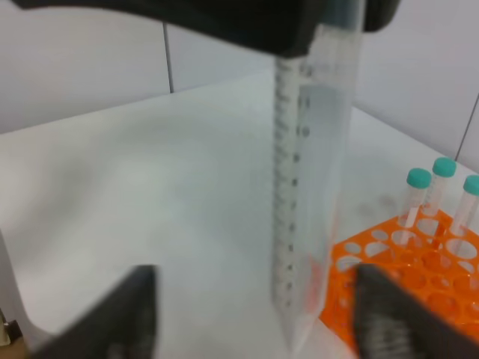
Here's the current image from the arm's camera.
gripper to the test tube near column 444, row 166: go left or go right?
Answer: right
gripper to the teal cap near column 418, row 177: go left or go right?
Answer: right
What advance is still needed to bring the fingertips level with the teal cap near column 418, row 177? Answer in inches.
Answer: 12.0 inches
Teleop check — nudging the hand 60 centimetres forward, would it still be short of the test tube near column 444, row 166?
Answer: no
